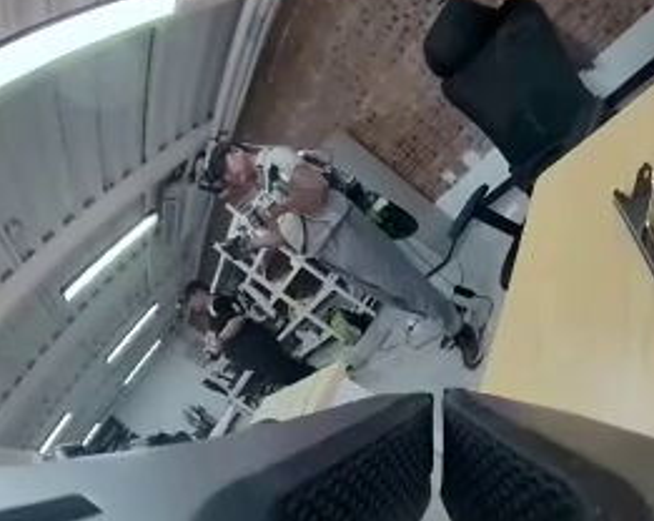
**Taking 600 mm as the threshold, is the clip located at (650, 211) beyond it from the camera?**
no

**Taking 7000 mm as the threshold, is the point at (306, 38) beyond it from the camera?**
no

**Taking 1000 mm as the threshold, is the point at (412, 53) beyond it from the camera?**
yes

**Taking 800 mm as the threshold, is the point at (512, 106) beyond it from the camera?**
yes

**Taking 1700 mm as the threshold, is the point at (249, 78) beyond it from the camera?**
yes

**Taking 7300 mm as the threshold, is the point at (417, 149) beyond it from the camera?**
no

